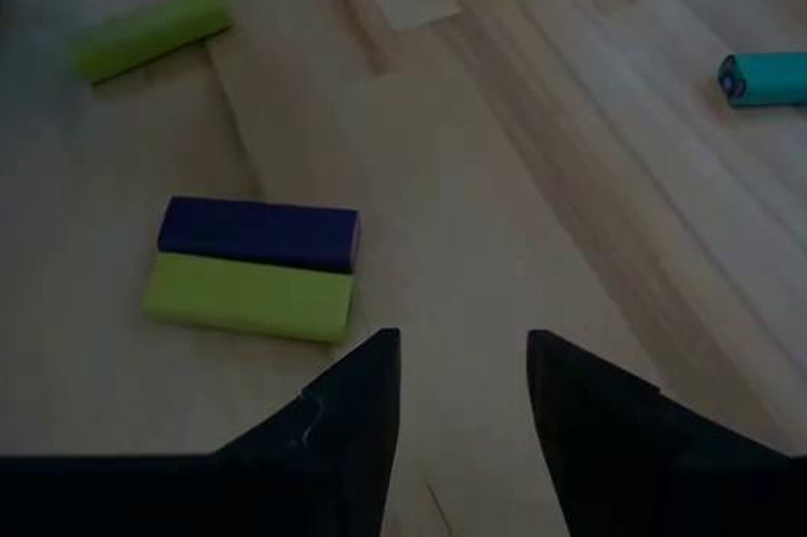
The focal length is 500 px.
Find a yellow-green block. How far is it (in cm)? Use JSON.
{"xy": [247, 295], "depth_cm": 18.3}
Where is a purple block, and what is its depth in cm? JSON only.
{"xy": [259, 232], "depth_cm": 19.5}
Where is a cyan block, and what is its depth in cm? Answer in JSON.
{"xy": [806, 79], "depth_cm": 23.9}
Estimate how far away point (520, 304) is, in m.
0.199
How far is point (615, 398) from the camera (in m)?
0.071
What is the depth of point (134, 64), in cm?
24.6
